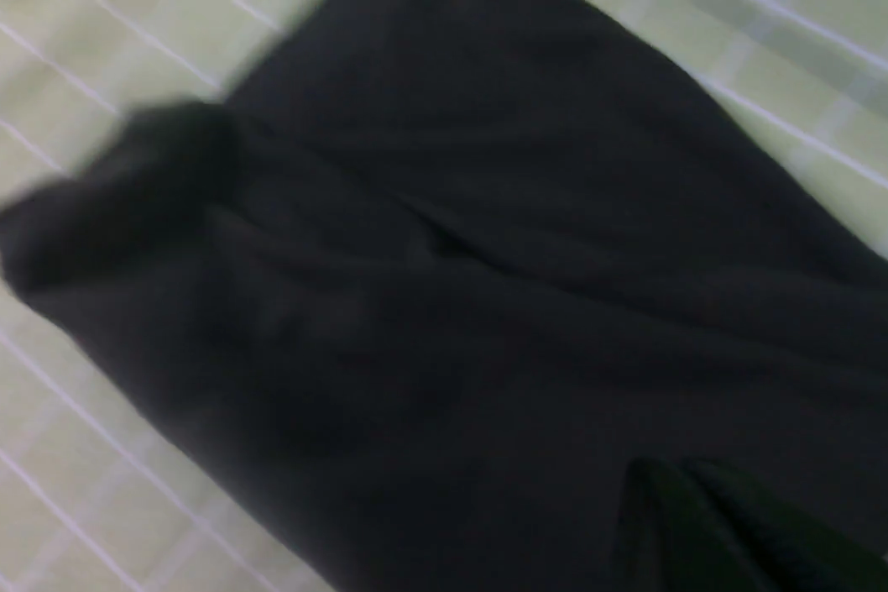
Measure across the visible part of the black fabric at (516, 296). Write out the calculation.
Actual size ≈ 24.3 cm
Opposite edges: (290, 547), (702, 91)
Size in the image = √((702 - 290)² + (547 - 91)²) = 615 px
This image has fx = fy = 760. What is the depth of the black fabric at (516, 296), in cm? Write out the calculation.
Depth = focal length × actual size / size in the image = 760 × 24.3 / 615 = 30.0 cm
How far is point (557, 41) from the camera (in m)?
0.313
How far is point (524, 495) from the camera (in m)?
0.293
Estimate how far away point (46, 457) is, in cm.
34.3
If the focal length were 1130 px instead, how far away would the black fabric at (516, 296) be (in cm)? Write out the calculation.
Depth = focal length × actual size / size in the image = 1130 × 24.3 / 615 = 44.6 cm
